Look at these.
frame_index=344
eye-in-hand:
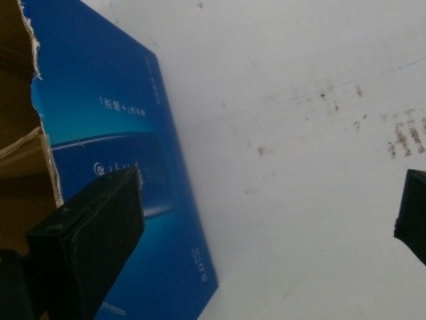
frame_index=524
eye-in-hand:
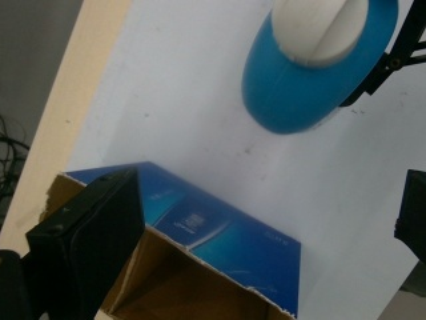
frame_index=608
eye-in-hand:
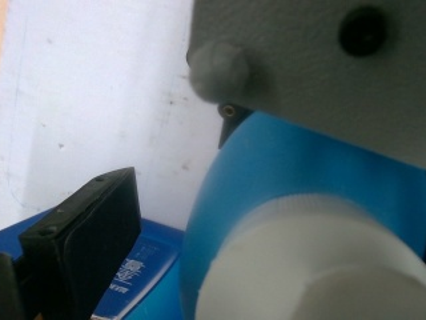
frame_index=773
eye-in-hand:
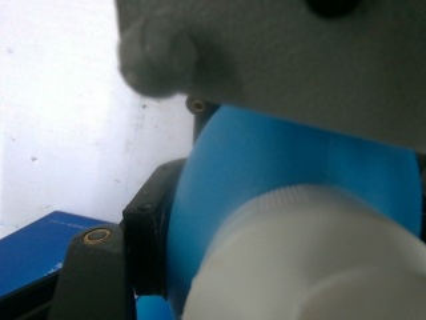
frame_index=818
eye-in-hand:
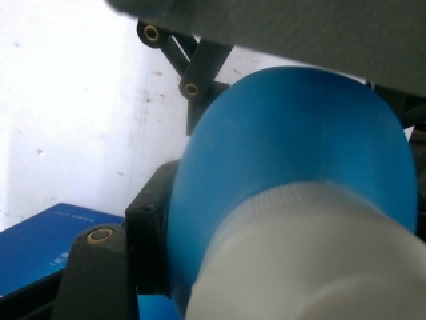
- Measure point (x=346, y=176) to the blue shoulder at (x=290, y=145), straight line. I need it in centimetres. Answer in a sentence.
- The blue shoulder at (x=290, y=145) lies at a distance from point (x=346, y=176) of about 1.7 centimetres.
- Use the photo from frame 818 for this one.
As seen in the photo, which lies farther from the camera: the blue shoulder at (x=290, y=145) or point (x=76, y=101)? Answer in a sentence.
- Checking the blue shoulder at (x=290, y=145) against point (x=76, y=101), the farther from the camera turns out to be point (x=76, y=101).
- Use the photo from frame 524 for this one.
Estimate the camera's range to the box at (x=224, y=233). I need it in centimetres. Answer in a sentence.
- The camera is separated from the box at (x=224, y=233) by 30.9 centimetres.
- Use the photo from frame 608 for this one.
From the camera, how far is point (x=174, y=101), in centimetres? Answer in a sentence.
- Point (x=174, y=101) lies at roughly 33.6 centimetres from the camera.
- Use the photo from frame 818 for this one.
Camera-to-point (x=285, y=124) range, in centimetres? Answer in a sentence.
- In camera coordinates, point (x=285, y=124) has a depth of 7.7 centimetres.
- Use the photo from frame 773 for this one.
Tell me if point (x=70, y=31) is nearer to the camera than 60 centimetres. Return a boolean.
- True
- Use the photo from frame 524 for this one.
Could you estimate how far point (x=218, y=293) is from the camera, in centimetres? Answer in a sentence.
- From where the picture was taken, point (x=218, y=293) is about 35.9 centimetres away.
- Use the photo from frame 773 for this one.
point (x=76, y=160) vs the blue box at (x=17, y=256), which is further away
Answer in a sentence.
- Of point (x=76, y=160) and the blue box at (x=17, y=256), the camera is farther from point (x=76, y=160).
